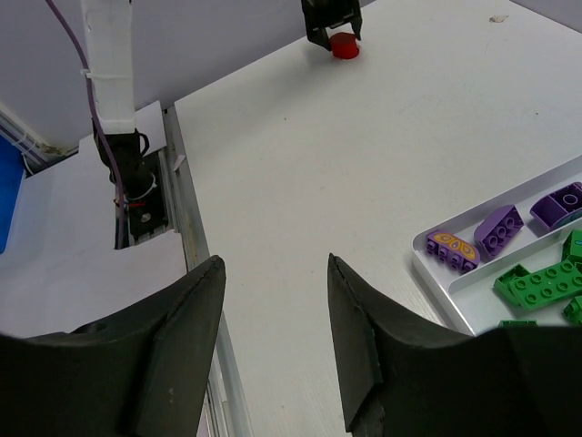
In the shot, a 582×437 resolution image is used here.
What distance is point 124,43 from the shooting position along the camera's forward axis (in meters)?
0.49

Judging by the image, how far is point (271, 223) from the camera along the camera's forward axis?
1.809 ft

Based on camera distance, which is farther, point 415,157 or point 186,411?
point 415,157

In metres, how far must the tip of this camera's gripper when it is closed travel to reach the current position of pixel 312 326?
0.31

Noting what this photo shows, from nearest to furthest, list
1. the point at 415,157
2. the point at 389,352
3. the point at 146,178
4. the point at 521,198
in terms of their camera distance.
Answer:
the point at 389,352
the point at 521,198
the point at 415,157
the point at 146,178

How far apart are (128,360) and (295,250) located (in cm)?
45.2

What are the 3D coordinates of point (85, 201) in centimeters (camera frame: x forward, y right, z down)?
(72.4, -42.1, -4.5)

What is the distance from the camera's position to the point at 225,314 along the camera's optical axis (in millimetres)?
486

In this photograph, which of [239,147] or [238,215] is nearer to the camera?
[238,215]

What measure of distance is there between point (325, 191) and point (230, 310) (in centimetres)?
22.7

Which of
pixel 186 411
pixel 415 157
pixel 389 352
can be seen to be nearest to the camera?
pixel 389 352

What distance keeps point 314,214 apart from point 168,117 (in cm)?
49.4

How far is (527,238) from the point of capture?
1.373 feet

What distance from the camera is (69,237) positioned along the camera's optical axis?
677 millimetres

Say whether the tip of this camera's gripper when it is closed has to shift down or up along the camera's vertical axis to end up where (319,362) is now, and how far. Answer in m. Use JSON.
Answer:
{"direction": "down", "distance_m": 0.145}

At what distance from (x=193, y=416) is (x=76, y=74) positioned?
2.906ft

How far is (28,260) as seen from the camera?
676 mm

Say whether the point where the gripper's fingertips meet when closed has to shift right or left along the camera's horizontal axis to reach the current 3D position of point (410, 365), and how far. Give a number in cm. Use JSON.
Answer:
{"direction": "right", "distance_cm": 2.3}

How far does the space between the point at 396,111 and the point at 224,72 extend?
473 millimetres

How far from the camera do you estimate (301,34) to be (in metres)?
0.87

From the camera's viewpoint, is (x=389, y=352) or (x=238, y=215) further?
(x=238, y=215)

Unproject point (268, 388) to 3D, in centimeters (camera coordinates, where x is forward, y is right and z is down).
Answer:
(41.5, -2.7, 19.2)

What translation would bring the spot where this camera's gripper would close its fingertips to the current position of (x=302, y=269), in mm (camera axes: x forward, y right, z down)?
(341, 21, 45)

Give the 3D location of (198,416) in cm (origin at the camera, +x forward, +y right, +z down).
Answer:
(11.0, -2.9, 6.0)

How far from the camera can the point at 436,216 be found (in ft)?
1.56

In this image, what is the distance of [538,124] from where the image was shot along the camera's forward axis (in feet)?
1.66

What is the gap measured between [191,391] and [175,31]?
2.790 ft
